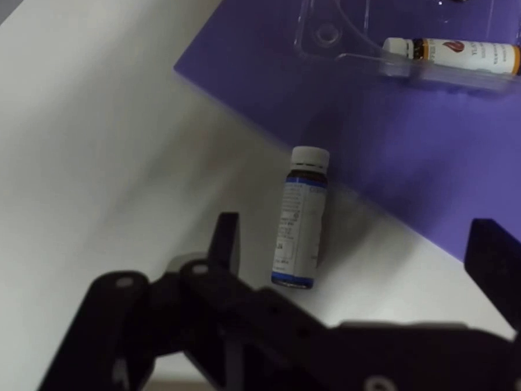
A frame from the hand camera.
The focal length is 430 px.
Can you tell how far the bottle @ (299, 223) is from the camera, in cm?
23.3 cm
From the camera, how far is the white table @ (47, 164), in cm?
25.3 cm
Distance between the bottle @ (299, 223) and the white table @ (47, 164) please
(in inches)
6.0 in
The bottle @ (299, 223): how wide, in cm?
2.3 cm
